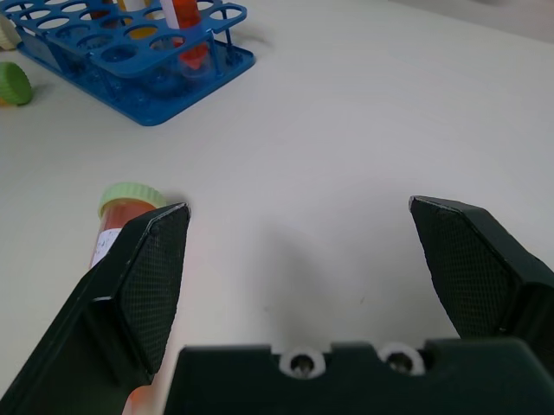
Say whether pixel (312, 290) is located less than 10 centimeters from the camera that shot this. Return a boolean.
False
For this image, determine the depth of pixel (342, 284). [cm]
16.2 centimeters
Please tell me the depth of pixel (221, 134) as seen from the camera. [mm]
251 millimeters
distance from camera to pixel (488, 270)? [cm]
6.7 centimeters
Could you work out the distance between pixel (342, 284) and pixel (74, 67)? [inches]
12.7 inches
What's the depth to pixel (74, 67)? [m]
0.322 meters
